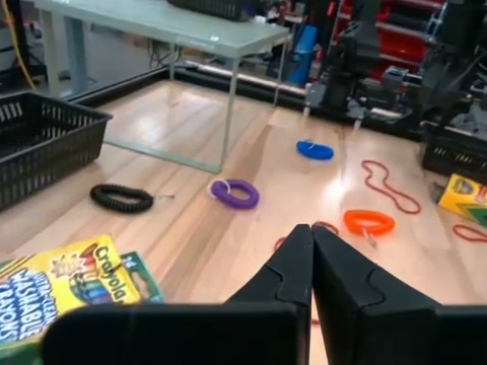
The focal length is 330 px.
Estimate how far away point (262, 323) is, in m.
0.035
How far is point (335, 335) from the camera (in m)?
0.075
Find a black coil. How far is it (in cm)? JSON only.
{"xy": [101, 193], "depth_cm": 32.6}
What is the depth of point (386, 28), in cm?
346.4
